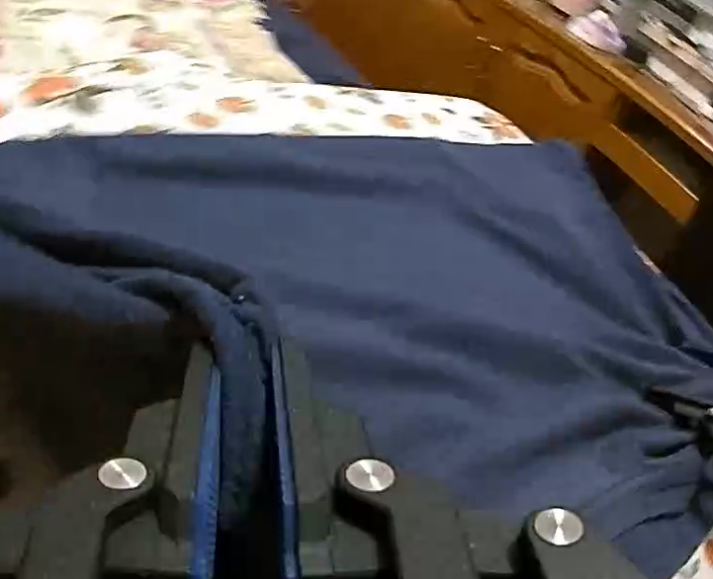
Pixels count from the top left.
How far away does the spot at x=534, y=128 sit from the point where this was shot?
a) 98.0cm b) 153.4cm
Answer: b) 153.4cm
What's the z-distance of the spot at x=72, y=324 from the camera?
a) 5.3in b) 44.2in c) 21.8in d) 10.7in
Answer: a) 5.3in
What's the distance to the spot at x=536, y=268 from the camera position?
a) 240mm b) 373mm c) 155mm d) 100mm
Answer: b) 373mm
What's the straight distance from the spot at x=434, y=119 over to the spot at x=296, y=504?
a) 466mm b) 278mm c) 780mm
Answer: a) 466mm
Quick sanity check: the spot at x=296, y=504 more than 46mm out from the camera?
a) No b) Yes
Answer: b) Yes
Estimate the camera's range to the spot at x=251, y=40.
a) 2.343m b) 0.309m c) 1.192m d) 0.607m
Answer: c) 1.192m
